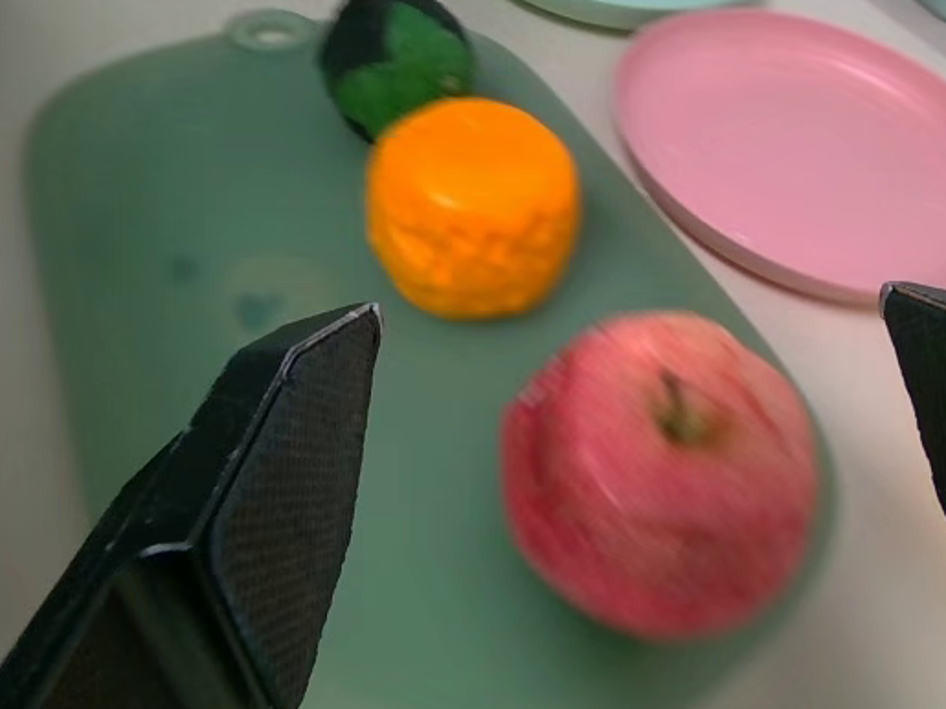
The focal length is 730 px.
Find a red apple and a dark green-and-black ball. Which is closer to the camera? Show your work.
Red apple: pixel (662, 472), depth ≈ 15.8 cm
Dark green-and-black ball: pixel (395, 52), depth ≈ 26.6 cm
Compare the depths: 15.8 < 26.6
Answer: red apple
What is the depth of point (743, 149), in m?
0.346
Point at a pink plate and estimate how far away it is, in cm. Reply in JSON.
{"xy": [803, 151], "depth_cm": 35.3}
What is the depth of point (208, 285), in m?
0.245
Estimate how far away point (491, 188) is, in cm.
22.3
